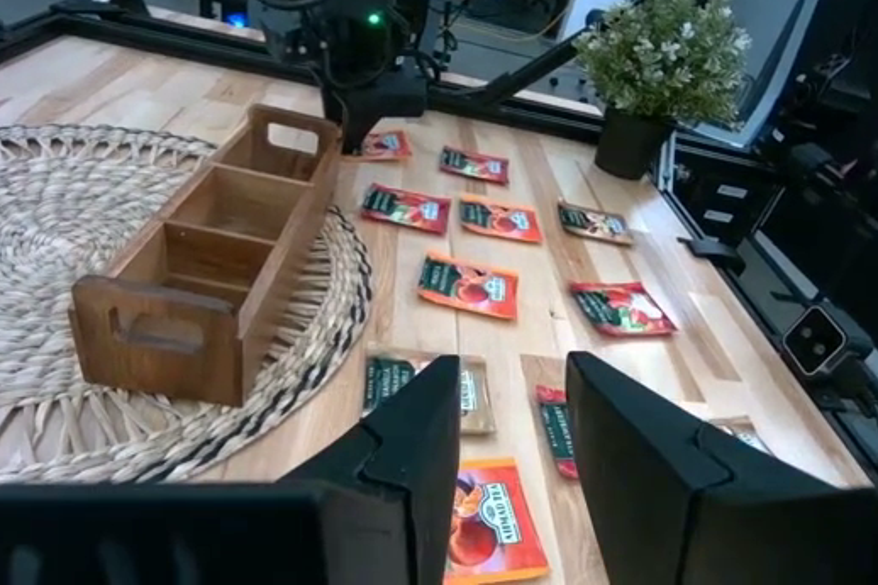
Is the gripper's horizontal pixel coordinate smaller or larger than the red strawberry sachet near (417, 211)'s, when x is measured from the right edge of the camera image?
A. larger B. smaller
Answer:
B.
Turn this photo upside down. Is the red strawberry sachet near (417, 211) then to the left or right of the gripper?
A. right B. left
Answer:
A.
